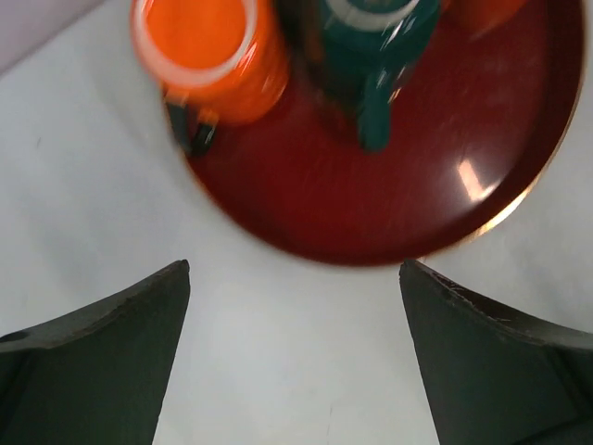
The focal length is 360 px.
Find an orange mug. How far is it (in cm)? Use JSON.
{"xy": [215, 53], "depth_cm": 20.2}
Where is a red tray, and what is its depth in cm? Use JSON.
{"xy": [483, 113], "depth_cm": 26.9}
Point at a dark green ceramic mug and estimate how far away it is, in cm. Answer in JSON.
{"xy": [363, 45], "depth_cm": 17.7}
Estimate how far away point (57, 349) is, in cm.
6.8
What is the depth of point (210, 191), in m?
0.28
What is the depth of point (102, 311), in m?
0.09
